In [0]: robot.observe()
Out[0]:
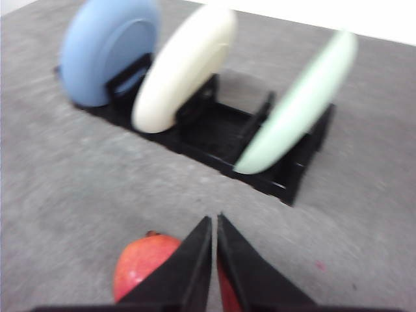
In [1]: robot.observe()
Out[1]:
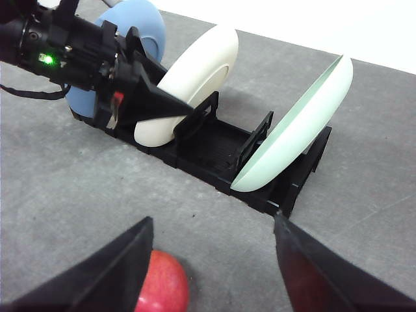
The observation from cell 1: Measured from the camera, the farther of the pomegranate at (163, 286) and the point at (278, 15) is the point at (278, 15).
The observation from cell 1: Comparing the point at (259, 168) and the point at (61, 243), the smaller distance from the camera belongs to the point at (259, 168).
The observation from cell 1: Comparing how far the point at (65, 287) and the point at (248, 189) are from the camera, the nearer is the point at (65, 287).
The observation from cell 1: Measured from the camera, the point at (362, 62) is 0.658 m away.
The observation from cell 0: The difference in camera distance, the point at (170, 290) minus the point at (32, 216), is -0.297 m.
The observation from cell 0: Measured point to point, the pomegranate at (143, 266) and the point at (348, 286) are 0.210 m apart.
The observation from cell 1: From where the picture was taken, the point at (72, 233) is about 0.361 m away.
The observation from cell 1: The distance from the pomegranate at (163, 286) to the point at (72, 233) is 0.169 m.
